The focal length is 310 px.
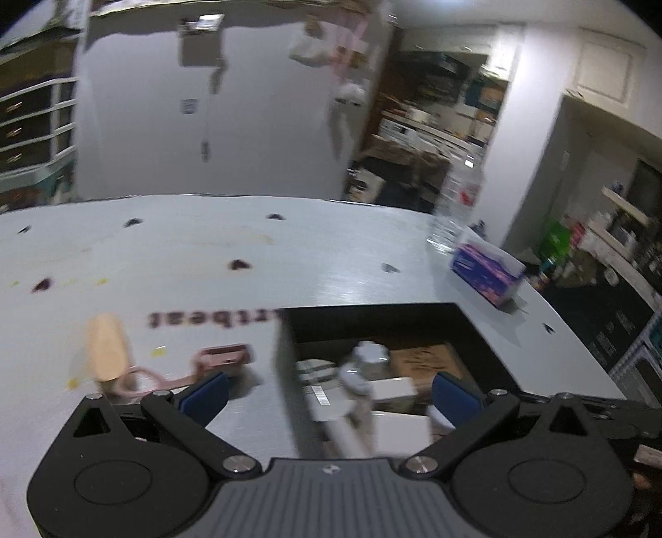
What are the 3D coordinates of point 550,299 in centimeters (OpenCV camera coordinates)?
(124.2, -1.8, 142.3)

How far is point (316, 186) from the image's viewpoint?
1.228m

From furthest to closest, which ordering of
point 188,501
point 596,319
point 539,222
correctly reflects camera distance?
point 539,222 → point 596,319 → point 188,501

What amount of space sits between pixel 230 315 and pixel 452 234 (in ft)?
1.499

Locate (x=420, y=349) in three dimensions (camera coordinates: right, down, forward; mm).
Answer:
(99, 52, 326)

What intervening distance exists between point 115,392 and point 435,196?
1353 millimetres

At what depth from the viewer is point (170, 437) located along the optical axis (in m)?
0.070

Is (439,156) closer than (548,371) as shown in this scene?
No

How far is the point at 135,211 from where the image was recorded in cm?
46.6

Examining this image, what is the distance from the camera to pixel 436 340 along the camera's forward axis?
1.125 feet

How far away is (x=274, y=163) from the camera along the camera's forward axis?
1.110 metres

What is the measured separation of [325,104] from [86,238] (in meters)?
0.970

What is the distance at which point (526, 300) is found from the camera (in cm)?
53.2

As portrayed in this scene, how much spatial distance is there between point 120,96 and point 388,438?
1265mm

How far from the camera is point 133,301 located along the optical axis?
1.017 ft

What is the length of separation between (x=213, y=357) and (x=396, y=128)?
9.989ft

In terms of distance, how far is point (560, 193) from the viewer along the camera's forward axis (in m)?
1.501

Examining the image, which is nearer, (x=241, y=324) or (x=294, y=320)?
(x=294, y=320)

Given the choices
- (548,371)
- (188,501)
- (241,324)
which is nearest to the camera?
(188,501)

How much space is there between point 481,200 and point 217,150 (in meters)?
1.639

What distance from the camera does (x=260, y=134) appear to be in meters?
1.018

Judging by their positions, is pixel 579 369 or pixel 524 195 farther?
pixel 524 195

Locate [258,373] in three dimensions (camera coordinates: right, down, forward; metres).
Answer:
(-0.068, 0.068, 0.283)
